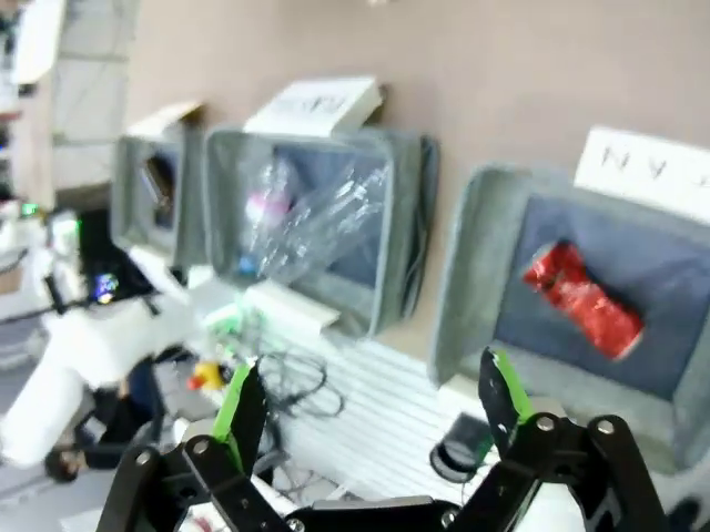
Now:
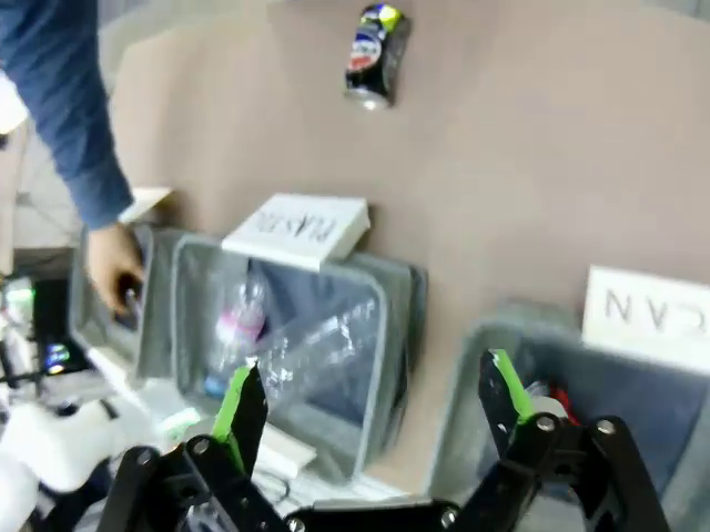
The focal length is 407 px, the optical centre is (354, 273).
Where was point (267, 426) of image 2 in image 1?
[295, 296]
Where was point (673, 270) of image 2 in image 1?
[675, 138]
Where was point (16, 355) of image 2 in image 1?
[64, 286]
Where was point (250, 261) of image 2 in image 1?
[275, 148]
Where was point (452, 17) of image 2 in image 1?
out of view
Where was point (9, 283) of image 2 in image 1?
[53, 217]
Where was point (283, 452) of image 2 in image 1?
[308, 314]
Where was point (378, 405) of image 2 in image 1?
[391, 260]
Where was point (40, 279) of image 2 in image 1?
[84, 210]
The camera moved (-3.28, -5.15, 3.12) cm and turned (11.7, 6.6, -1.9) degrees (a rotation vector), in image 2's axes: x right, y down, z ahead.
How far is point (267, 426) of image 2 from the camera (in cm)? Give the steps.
Same point in image 1: (295, 296)
Lens distortion: too large to triangulate
Estimated depth ≈ 46.6 cm
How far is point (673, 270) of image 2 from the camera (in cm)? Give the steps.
Same point in image 1: (675, 138)
Lens distortion: too large to triangulate
Estimated depth ≈ 29.8 cm
